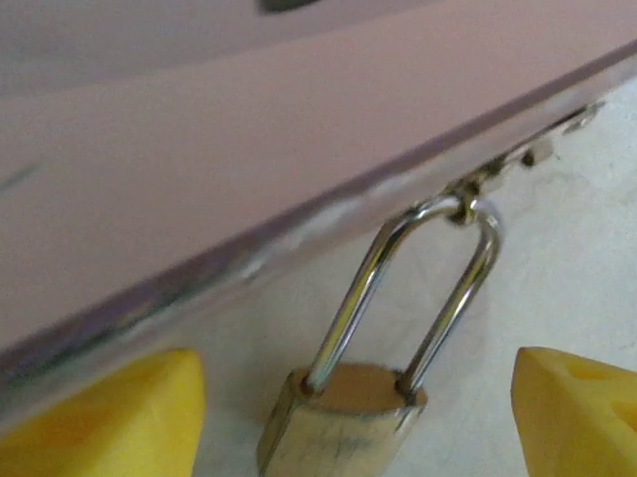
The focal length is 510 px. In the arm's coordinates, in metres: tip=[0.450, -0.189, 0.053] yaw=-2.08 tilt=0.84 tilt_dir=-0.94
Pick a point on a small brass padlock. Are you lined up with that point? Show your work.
Small brass padlock: at (342, 418)
Where the gripper would land if lowered vertically: (340, 374)
Error right in the picture: about 0.000 m
Error up in the picture: about -0.008 m
Picture right, in the arm's axes = (cos(yaw), sin(yaw)) = (cos(-2.08), sin(-2.08)) = (-0.487, -0.873)
Picture up, in the arm's axes = (-sin(yaw), cos(yaw)) = (0.873, -0.487)
Move = error right * picture right + error up * picture up = 0.000 * (-0.487, -0.873) + (-0.008) * (0.873, -0.487) = (-0.007, 0.004) m
Target = tip + move = (0.450, -0.189) + (-0.007, 0.004) = (0.443, -0.185) m
Distance to move = sqrt((-0.007)^2 + 0.004^2) = 0.008 m
Lined up (within 0.02 m)? 0.008 < 0.02, so yes
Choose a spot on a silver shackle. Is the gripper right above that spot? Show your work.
Silver shackle: at (465, 209)
Where the gripper would land if lowered vertically: (340, 374)
Error right in the picture: about 0.008 m
Error up in the picture: about 0.026 m
Picture right, in the arm's axes = (cos(yaw), sin(yaw)) = (cos(-2.08), sin(-2.08)) = (-0.487, -0.873)
Picture up, in the arm's axes = (-sin(yaw), cos(yaw)) = (0.873, -0.487)
Move = error right * picture right + error up * picture up = 0.008 * (-0.487, -0.873) + 0.026 * (0.873, -0.487) = (0.019, -0.020) m
Target = tip + move = (0.450, -0.189) + (0.019, -0.020) = (0.469, -0.209) m
Distance to move = sqrt(0.019^2 + (-0.020)^2) = 0.028 m
Lined up (within 0.02 m)? 0.028 >= 0.02, so no
